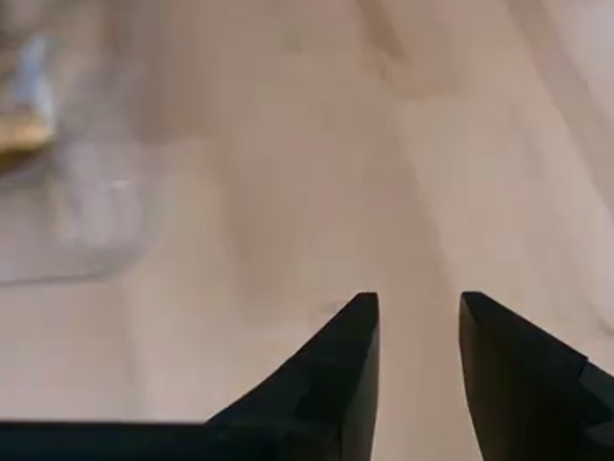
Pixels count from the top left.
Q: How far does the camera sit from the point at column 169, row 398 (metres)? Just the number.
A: 0.228
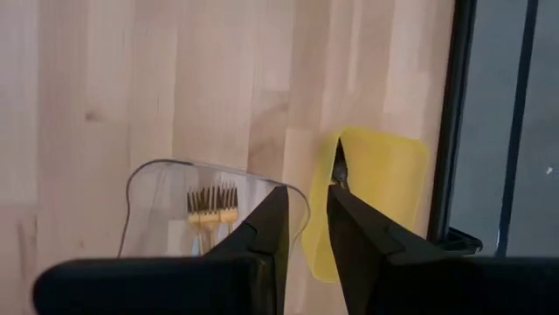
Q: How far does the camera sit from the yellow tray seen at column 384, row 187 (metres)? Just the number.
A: 0.412
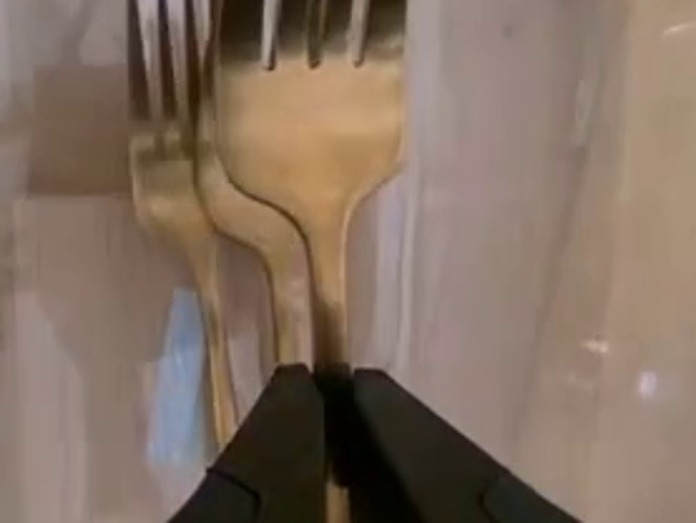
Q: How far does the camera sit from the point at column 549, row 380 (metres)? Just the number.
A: 0.205
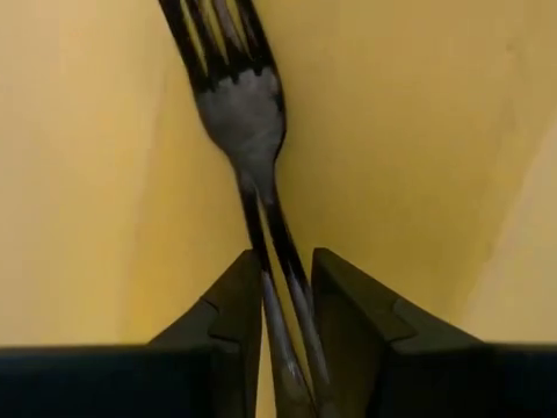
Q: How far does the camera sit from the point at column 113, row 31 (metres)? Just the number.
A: 0.118
